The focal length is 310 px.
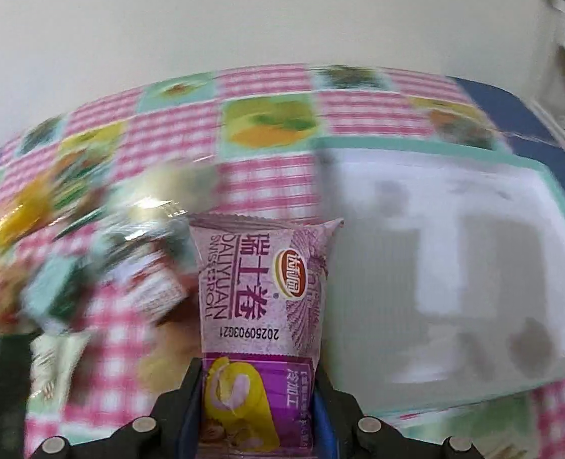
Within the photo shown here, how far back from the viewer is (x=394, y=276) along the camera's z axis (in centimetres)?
22.5

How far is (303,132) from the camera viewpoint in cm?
33.0

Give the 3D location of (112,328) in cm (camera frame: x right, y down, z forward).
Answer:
(-13.3, 7.4, 20.9)

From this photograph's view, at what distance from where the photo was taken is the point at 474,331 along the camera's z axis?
19.4 cm

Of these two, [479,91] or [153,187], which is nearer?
[153,187]

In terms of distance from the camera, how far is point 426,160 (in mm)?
293

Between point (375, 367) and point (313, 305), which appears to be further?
point (375, 367)

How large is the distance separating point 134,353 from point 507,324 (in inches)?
11.59

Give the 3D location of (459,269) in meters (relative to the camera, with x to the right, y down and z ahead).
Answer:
(0.148, 0.026, 0.226)

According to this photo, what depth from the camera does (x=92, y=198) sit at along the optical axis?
0.924ft

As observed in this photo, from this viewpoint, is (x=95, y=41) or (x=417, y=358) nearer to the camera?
(x=417, y=358)

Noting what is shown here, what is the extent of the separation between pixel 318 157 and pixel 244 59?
0.849ft

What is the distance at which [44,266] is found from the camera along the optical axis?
217mm

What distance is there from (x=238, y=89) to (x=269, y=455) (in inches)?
16.25

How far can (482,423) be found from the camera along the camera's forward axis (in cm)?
15.2

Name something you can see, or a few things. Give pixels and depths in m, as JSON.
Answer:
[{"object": "purple Swiss roll packet", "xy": [262, 293], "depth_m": 0.101}, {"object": "white foam tray", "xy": [474, 252], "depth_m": 0.235}]

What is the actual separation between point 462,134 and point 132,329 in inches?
16.36

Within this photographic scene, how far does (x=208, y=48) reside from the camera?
40.2 centimetres
